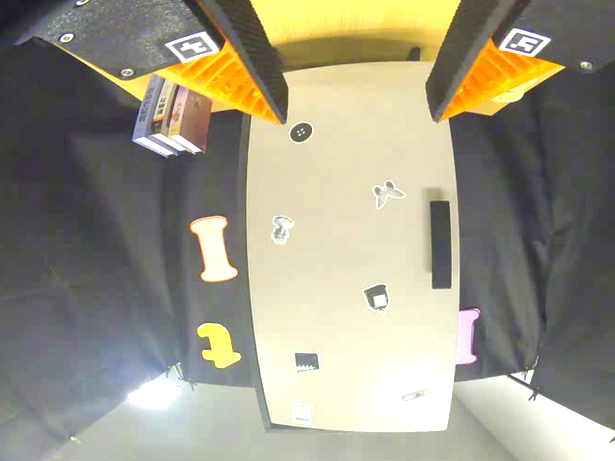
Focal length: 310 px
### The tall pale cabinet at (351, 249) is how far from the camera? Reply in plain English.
Estimated at 47.9 cm.

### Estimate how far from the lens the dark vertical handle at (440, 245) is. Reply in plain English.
About 43.3 cm.

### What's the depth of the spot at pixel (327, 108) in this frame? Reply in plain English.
Somewhere near 49.1 cm.

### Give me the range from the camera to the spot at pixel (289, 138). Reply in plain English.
Its depth is about 49.6 cm.

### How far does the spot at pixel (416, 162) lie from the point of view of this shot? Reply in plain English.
The spot at pixel (416, 162) sits about 46.1 cm away.

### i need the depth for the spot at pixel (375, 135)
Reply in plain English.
That's 47.8 cm.

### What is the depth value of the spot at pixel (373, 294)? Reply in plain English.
It's about 47.1 cm away.

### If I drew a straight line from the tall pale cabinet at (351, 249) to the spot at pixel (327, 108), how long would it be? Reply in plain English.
Looks like 28.0 cm.

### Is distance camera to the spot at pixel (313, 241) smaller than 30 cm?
No

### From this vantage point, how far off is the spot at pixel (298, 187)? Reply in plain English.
It's 49.2 cm away.

